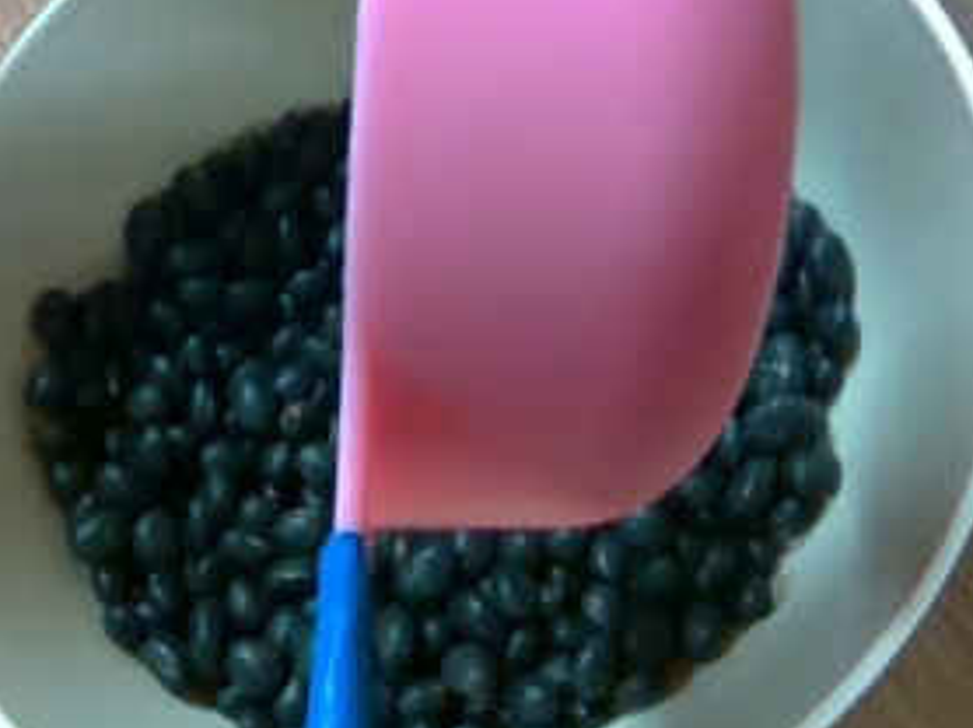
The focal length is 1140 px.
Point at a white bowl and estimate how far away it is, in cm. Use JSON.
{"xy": [190, 40], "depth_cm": 21.3}
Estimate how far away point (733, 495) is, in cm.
18.7
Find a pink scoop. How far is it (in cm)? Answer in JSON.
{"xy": [579, 89], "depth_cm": 9.2}
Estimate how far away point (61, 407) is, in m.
0.210
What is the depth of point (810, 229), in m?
0.188
